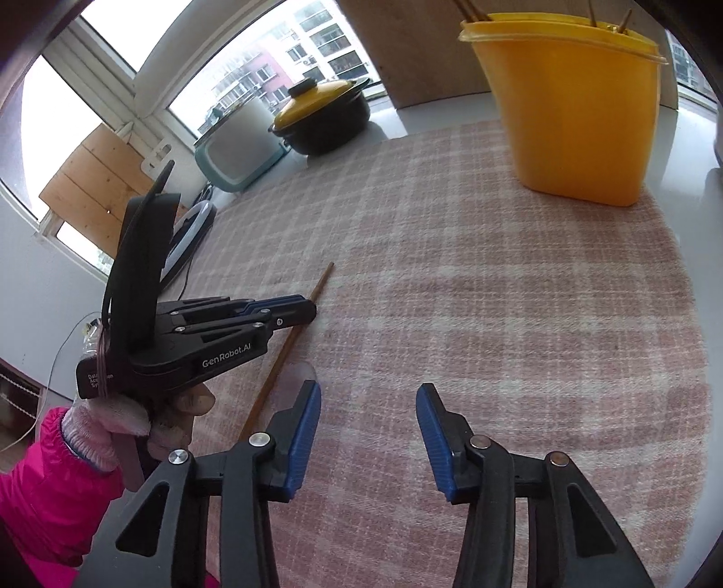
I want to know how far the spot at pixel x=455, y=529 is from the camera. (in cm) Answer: Depth: 10.8 cm.
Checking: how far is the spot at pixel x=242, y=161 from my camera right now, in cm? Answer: It's about 44.3 cm away.
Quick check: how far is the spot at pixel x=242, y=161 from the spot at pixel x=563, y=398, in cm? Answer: Roughly 58.2 cm in a straight line.
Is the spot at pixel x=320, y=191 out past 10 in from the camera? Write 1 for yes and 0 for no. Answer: 1
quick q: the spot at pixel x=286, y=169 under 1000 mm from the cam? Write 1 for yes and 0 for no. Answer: 1
